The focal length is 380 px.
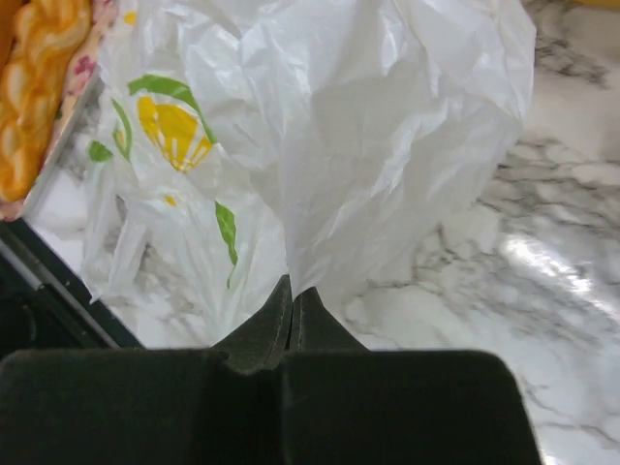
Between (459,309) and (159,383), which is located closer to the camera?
(159,383)

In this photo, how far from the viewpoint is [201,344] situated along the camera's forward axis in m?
0.33

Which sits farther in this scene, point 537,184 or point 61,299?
point 61,299

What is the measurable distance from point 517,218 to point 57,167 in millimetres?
424

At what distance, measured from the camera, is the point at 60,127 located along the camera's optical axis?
0.38 metres

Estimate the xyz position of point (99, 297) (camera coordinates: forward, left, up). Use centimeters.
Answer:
(36.8, 20.8, -6.2)

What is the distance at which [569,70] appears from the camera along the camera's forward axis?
0.24 metres

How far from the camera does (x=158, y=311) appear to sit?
345 millimetres

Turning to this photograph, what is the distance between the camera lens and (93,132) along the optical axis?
0.37 metres

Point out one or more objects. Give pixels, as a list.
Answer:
- film [369,145]

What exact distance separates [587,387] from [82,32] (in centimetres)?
50.5

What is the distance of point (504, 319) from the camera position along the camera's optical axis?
25.7 centimetres

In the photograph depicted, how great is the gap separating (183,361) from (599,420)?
11.94 inches

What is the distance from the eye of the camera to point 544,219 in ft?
0.82

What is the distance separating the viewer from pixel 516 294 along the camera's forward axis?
10.01 inches

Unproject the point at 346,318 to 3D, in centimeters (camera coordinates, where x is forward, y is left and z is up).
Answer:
(29.1, -2.6, -6.4)

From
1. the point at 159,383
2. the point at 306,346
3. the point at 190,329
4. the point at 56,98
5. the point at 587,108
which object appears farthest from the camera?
the point at 56,98

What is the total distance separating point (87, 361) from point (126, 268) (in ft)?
1.18
